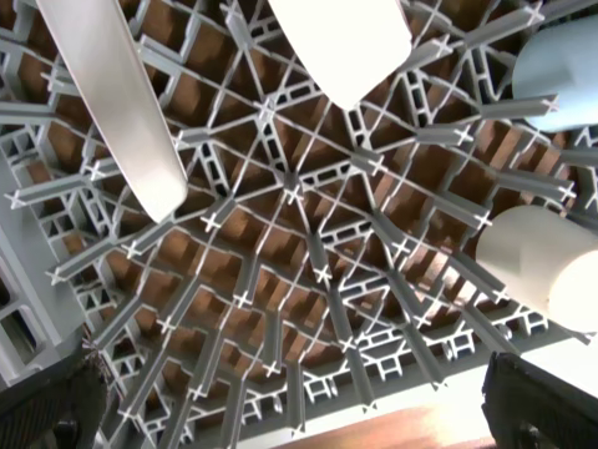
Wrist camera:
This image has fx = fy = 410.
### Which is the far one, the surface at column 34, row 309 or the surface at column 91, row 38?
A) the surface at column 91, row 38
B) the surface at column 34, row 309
B

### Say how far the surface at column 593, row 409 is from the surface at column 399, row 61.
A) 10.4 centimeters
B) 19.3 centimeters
B

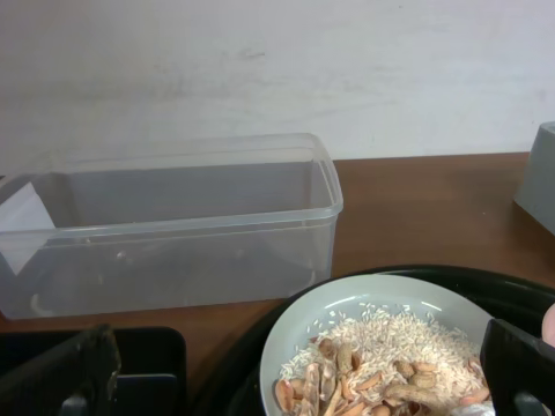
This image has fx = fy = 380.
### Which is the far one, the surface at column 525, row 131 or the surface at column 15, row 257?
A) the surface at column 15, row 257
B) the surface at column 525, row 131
B

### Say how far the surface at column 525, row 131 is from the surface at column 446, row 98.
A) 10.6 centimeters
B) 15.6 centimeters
B

